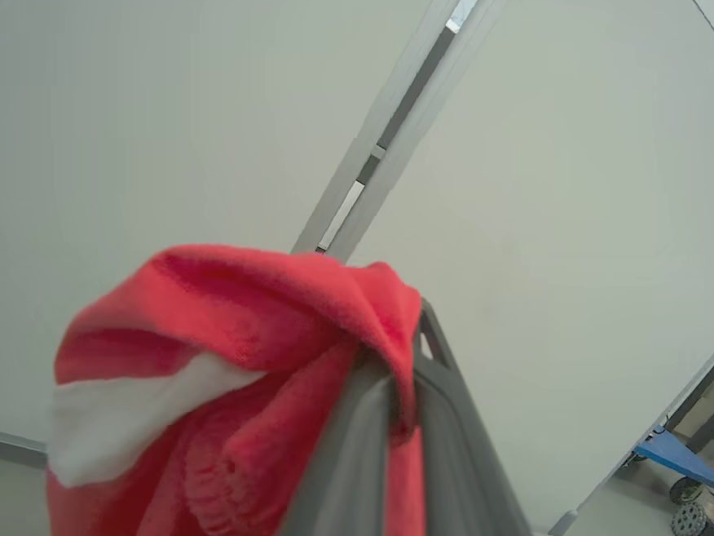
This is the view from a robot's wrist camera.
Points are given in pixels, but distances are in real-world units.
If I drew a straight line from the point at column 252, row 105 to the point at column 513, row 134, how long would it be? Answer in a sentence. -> The point at column 513, row 134 lies at a distance from the point at column 252, row 105 of about 39.9 cm.
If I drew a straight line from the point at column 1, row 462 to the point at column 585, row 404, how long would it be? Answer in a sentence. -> The point at column 585, row 404 lies at a distance from the point at column 1, row 462 of about 115.9 cm.
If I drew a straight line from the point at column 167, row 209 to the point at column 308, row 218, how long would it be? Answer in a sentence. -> The point at column 308, row 218 lies at a distance from the point at column 167, row 209 of about 19.8 cm.
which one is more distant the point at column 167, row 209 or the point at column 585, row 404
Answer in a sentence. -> Comparing the point at column 167, row 209 with the point at column 585, row 404, the object at greater depth is the point at column 585, row 404.
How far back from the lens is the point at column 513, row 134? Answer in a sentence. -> From where the picture was taken, the point at column 513, row 134 is about 62.7 cm away.
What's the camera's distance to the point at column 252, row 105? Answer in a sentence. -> The point at column 252, row 105 appears at a camera distance of 55.4 cm.
